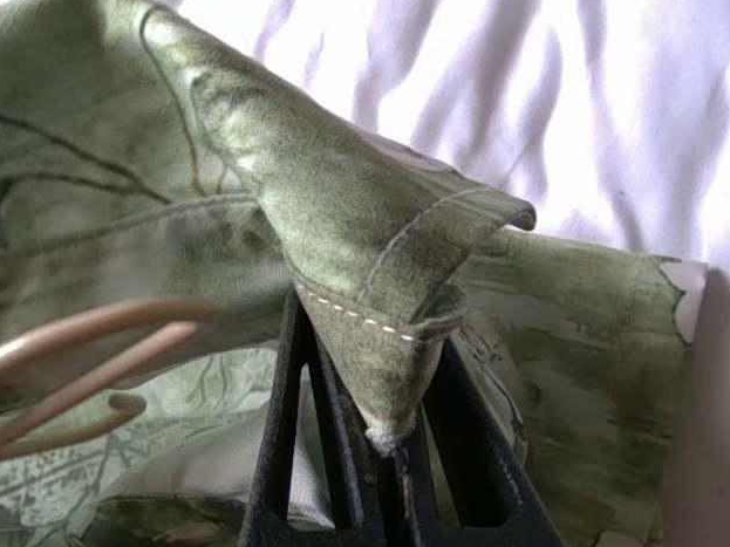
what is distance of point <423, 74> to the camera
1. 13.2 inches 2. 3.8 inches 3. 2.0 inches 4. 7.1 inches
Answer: 1
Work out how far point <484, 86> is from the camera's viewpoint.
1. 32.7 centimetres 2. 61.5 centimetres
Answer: 1
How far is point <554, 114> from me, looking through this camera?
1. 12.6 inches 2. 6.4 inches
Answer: 1
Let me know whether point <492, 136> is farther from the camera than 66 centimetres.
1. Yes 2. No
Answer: 2
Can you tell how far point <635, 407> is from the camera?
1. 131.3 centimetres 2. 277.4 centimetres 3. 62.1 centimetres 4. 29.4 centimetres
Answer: 4
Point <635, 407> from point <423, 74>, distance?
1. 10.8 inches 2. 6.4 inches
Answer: 2
